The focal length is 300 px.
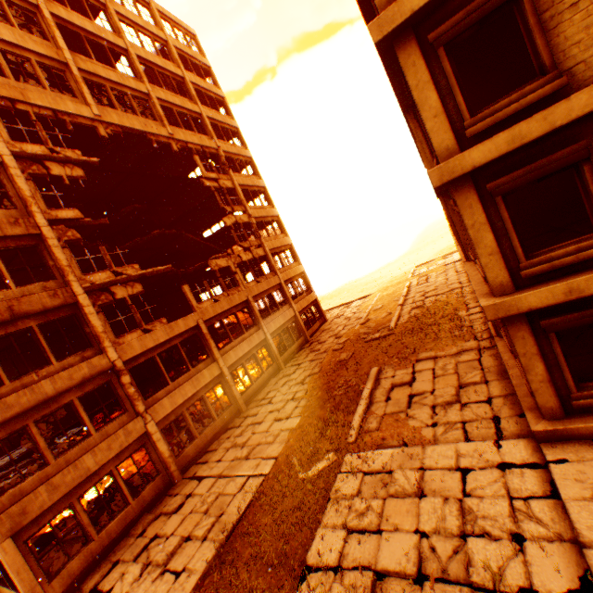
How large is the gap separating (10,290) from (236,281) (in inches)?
470

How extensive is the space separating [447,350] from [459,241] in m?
4.78

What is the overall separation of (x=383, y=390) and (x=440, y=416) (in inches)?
117

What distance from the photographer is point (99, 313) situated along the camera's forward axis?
1260 cm

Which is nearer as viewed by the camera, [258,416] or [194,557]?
[194,557]

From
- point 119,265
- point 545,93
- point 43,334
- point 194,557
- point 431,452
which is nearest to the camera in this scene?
point 545,93

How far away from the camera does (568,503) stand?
5293 millimetres

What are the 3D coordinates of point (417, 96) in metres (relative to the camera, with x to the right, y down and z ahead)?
(2.51, -4.14, 6.15)

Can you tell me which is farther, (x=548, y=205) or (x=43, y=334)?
(x=548, y=205)

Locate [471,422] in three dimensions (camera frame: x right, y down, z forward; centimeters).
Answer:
(491, 356, 834)

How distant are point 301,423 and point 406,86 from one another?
12.1m

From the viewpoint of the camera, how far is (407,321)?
18781 millimetres

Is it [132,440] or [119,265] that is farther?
[119,265]

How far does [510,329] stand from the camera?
660 cm

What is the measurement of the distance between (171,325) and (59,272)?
5134mm

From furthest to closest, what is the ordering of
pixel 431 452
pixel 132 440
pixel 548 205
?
pixel 548 205 → pixel 132 440 → pixel 431 452

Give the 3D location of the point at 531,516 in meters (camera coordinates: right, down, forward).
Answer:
(4.27, 4.00, 5.39)

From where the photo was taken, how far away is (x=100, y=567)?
9648 mm

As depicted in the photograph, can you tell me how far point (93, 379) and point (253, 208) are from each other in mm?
18537

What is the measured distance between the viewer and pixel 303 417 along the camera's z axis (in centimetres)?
1324

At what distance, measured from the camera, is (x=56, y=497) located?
9.57 metres

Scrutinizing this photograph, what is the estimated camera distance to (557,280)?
19.6ft

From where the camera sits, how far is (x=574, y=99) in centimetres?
501
